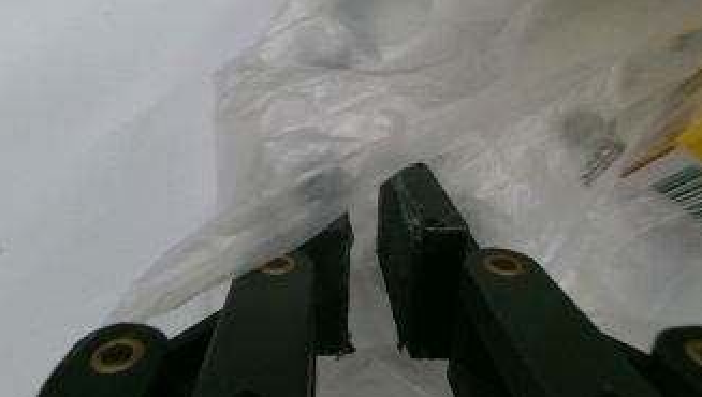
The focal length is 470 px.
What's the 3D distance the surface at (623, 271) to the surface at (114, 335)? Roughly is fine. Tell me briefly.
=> About 95 mm, straight-line.
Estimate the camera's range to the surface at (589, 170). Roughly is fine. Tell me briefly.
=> Approximately 105 mm.
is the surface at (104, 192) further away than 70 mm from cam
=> yes
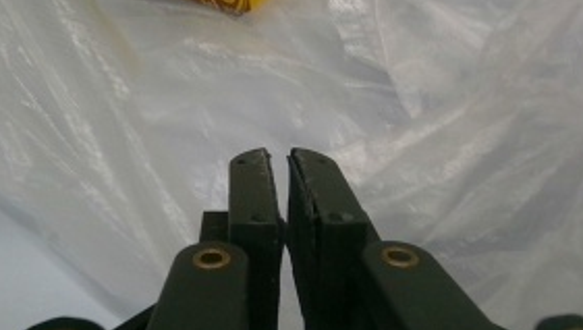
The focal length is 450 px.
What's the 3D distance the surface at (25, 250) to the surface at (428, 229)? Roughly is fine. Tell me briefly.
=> About 123 mm, straight-line.
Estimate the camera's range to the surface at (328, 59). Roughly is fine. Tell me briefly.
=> Approximately 161 mm.
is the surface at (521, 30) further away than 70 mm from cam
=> yes
